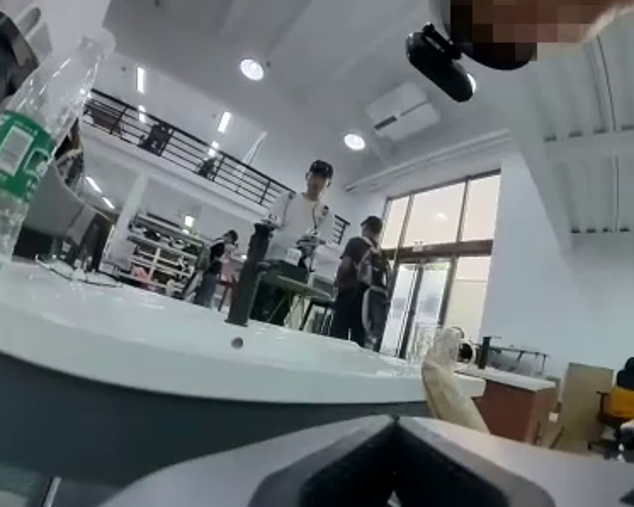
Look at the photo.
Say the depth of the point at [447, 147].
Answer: 4.7 metres
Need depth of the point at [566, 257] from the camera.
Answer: 2.5 metres
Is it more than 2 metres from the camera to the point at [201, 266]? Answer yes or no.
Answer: yes
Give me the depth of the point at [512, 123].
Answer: 1.6 metres
